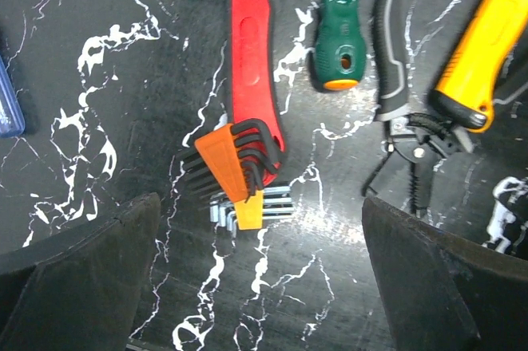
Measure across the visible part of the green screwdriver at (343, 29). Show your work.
Physical size ≈ 2.5 cm
Edges: (319, 29), (359, 29)
Size in pixels = 359 − 319 = 40 px
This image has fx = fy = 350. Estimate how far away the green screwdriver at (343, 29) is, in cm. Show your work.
Distance from the camera = focal length × physical size ÷ size in pixels = 350 × 2.5 ÷ 40 = 21.9 cm
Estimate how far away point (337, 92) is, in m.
0.246
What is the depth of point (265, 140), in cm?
21.5
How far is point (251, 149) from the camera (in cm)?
22.0
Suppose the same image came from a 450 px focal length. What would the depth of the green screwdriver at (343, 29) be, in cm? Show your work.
Distance from the camera = focal length × physical size ÷ size in pixels = 450 × 2.5 ÷ 40 = 28.1 cm
